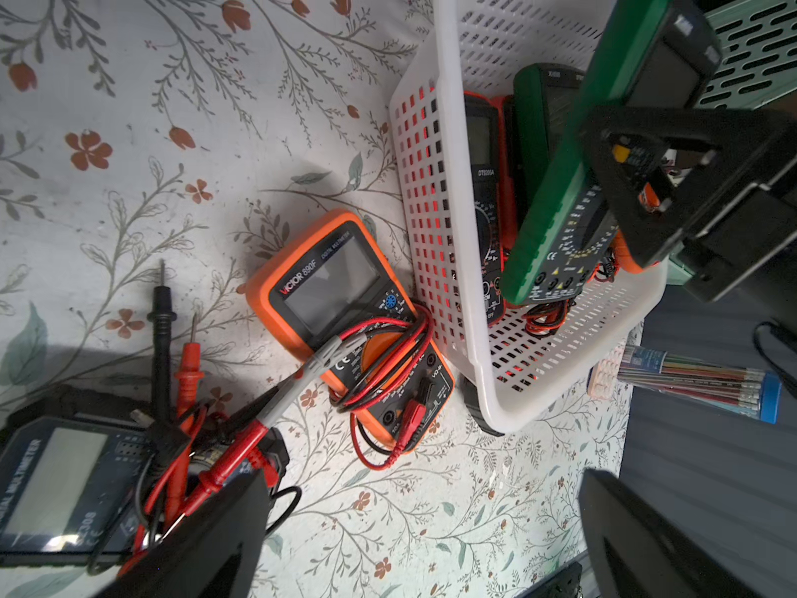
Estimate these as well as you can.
the smooth white plastic basket near column 487, row 38 side relative to gripper (left/right) = right
the small black meter near column 56, row 478 horizontal offset from tool tip = left 15.4 cm
approach-axis distance from the gripper tips to the smooth white plastic basket near column 487, row 38 = 21.4 cm
required lateral move for the orange multimeter near column 328, row 285 = left
the small black meter near column 56, row 478 camera range = 14.2 cm
